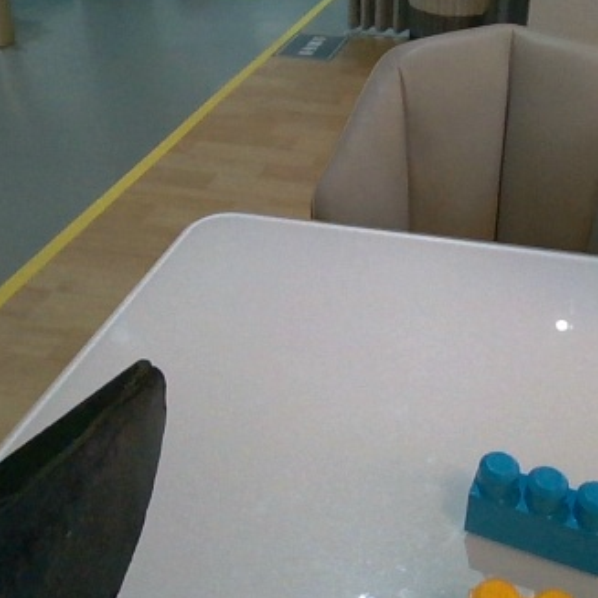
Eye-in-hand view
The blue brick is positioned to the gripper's right.
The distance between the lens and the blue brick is 45 centimeters.
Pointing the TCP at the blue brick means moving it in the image down.
